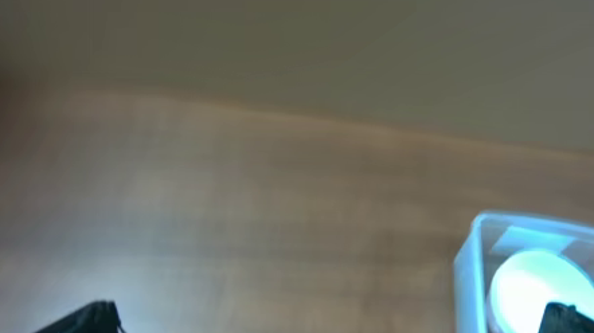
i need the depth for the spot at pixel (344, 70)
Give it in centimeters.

That's 60.1 cm.

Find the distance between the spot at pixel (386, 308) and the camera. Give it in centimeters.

It's about 50.4 cm away.

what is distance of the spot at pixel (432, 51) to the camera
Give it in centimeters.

Its depth is about 55.4 cm.

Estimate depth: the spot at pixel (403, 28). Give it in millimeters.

Somewhere near 532 mm.

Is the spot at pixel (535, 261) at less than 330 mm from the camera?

no

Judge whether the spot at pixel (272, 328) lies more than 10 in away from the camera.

yes

